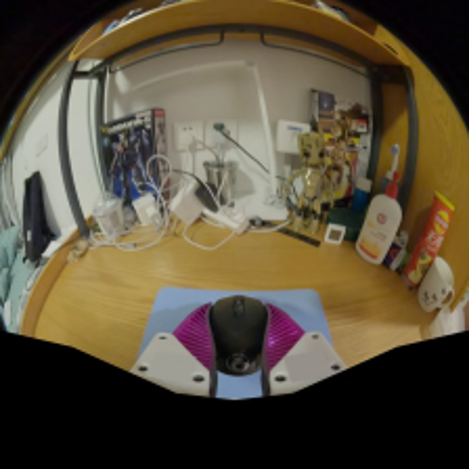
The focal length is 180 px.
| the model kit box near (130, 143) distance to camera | 39.1 centimetres |
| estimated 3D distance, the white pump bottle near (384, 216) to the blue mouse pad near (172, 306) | 41.1 centimetres |
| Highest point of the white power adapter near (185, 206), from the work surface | 10.1 centimetres |
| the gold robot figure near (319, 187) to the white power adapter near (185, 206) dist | 33.1 centimetres |
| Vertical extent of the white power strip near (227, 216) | 4.2 centimetres |
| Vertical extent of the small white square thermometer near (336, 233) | 3.9 centimetres |
